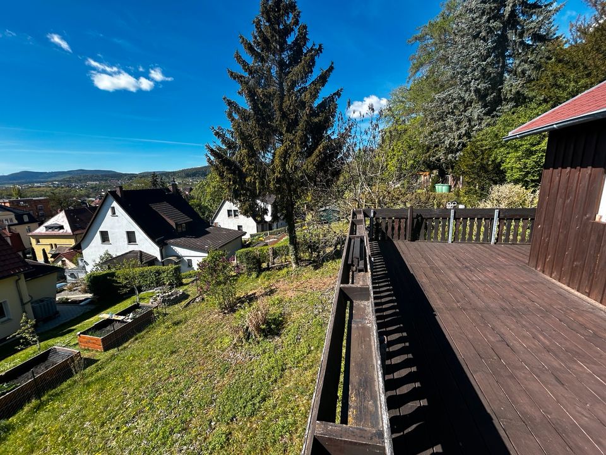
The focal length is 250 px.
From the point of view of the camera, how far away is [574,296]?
3.45 meters

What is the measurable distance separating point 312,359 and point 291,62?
1170 centimetres

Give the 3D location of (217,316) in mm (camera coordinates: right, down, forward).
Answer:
(-3050, 3163, 9023)

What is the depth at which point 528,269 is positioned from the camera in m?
4.43

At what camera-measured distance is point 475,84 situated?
1554 cm

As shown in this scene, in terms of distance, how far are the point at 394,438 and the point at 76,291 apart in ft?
79.4

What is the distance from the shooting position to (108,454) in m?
4.25

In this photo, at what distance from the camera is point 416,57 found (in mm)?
22719

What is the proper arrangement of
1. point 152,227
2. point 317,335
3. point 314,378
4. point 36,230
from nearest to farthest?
point 314,378 < point 317,335 < point 152,227 < point 36,230

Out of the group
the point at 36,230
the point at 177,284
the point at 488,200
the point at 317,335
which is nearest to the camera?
the point at 317,335

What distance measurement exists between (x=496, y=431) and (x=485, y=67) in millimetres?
19938

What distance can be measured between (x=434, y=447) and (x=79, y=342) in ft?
38.8

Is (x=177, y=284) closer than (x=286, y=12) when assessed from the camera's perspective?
No

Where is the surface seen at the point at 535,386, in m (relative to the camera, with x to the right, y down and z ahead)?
(1.90, 1.30, 2.07)

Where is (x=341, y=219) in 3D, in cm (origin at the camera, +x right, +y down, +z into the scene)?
(183, -38, 1212)

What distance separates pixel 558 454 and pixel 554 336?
61.0 inches

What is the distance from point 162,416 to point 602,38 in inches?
767

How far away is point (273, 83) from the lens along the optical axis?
438 inches

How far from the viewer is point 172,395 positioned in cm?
523

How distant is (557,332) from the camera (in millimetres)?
2740

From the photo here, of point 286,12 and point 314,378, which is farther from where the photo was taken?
point 286,12

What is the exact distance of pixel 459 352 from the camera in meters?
2.47

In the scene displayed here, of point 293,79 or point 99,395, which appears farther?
point 293,79
